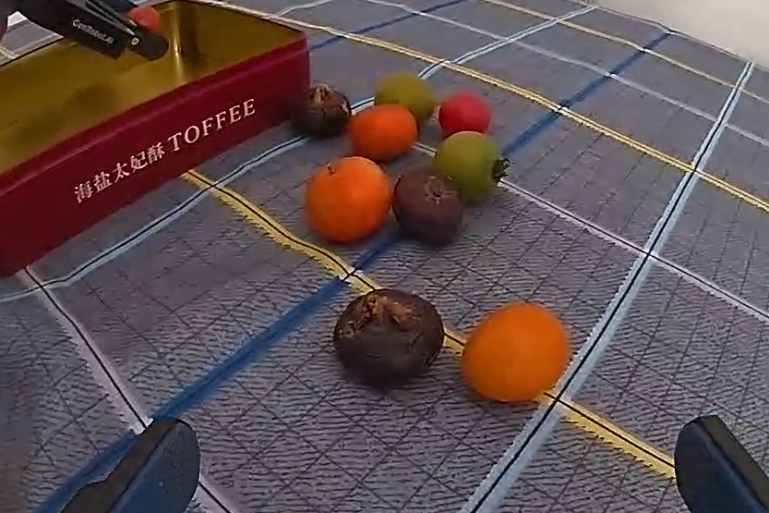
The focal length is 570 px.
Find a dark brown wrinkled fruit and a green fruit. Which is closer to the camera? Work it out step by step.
Dark brown wrinkled fruit: at (386, 335), depth ~ 19.6 cm
Green fruit: at (468, 159), depth ~ 27.7 cm
Depths: 19.6 < 27.7
Closer to the camera: dark brown wrinkled fruit
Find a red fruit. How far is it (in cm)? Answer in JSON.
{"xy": [463, 113], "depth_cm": 33.1}
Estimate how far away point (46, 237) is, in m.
0.235
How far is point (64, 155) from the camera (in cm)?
22.7
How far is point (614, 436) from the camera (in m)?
0.195
